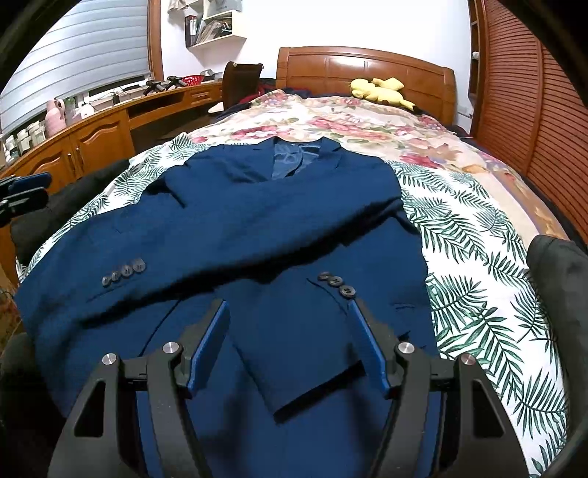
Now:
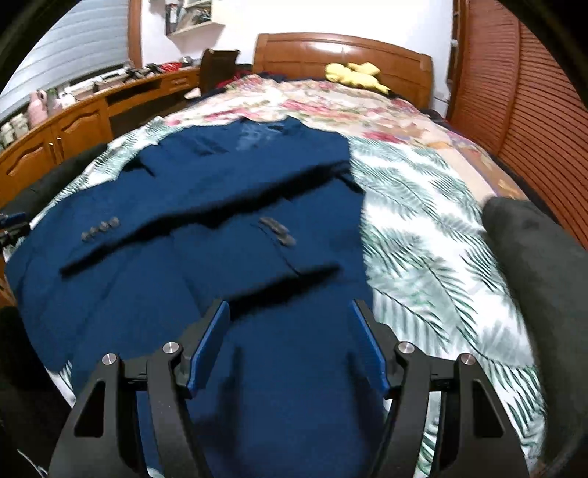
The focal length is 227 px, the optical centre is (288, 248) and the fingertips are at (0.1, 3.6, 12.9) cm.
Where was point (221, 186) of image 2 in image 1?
[262, 223]
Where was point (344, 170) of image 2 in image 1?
[397, 207]
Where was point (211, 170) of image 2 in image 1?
[248, 202]
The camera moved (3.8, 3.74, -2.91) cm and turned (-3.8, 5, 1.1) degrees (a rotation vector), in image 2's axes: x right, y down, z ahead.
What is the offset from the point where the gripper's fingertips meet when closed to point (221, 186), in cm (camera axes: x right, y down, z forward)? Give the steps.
Same point in image 1: (262, 223)
Lens distortion: too large to triangulate
Estimated depth ≈ 25.7 cm
Right of the camera ≈ -7.9 cm
Down from the camera ≈ -7.4 cm
Offset = (right, down, depth) - fingertips = (-7.9, -7.4, 25.7) - (0.1, 3.6, 12.9) = (-8.0, -11.0, 12.8) cm
Between the fingers? no
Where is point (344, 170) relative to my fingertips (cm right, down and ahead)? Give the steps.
Same point in image 1: (397, 207)
Lens distortion: too large to triangulate
Estimated depth ≈ 31.4 cm
Right of the camera ≈ 8.3 cm
Down from the camera ≈ -11.5 cm
Offset = (right, down, depth) - fingertips = (8.3, -11.5, 31.4) - (0.1, 3.6, 12.9) = (8.2, -15.1, 18.5) cm
Between the fingers? no
